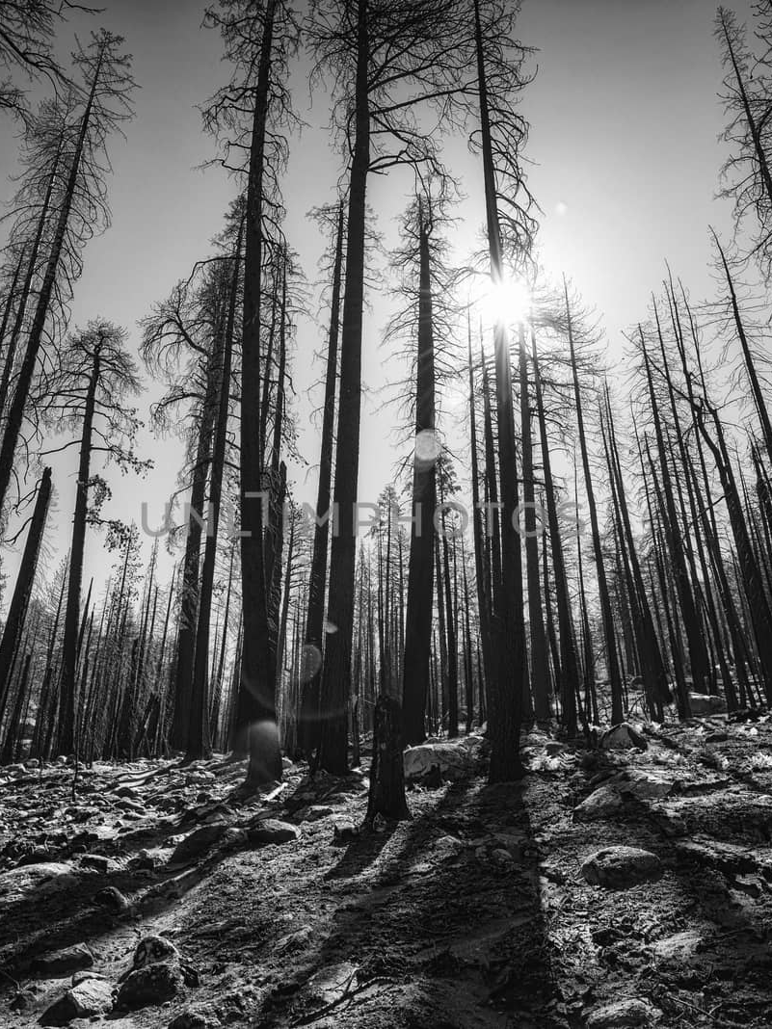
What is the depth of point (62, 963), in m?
3.252
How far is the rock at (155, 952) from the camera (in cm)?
317.4
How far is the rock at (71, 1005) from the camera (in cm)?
275.0
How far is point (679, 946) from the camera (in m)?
2.723
